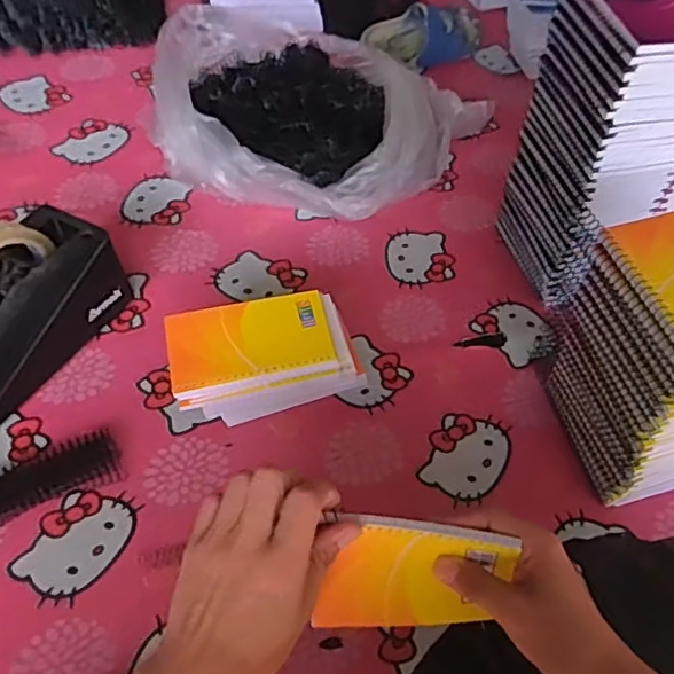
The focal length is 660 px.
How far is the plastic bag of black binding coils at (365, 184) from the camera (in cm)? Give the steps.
Edges: (158, 40), (483, 126)
Physical size ≈ 39.6 cm
Apparent size = √((483 − 158)² + (126 − 40)²) = 336 px
Distance = focal length × physical size ÷ apparent size = 660 × 39.6 ÷ 336 = 77.8 cm
